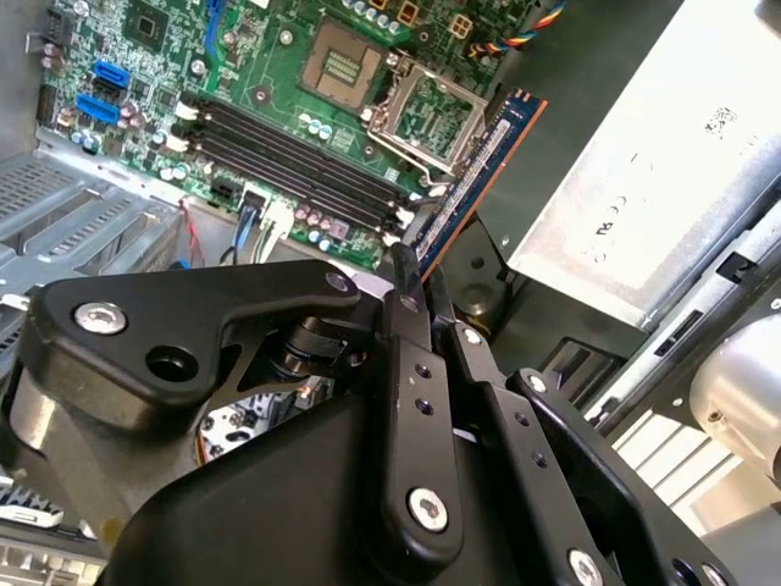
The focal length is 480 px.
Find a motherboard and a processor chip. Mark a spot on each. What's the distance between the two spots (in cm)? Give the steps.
Motherboard: pixel (332, 110), depth: about 30.6 cm
Processor chip: pixel (343, 64), depth: about 29.2 cm
Difference in the image plane: about 2.5 cm
Depth difference = 30.6 - 29.2 = 1.4 cm
Total distance = sqrt(difference in the image plane^2 + depth difference^2) = sqrt(2.5^2 + 1.4^2) = 2.9 cm
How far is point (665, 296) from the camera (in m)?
0.219
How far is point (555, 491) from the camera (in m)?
0.078
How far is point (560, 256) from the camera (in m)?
0.206
